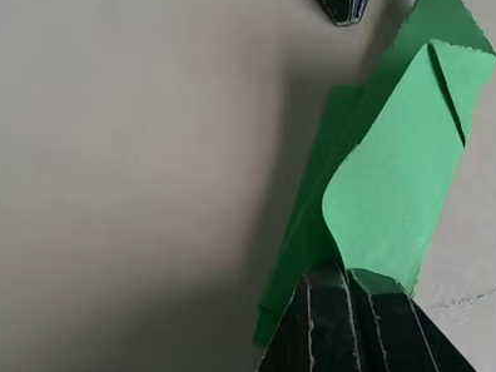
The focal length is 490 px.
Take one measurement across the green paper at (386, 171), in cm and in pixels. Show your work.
Real span ~ 3.6 cm
Opposite edges: (315, 145), (447, 193)
Span in pixels = sqrt((447 - 315)**2 + (193 - 145)**2) = 140 px
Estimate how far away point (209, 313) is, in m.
0.086
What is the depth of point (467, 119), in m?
0.131
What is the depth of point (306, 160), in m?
0.113
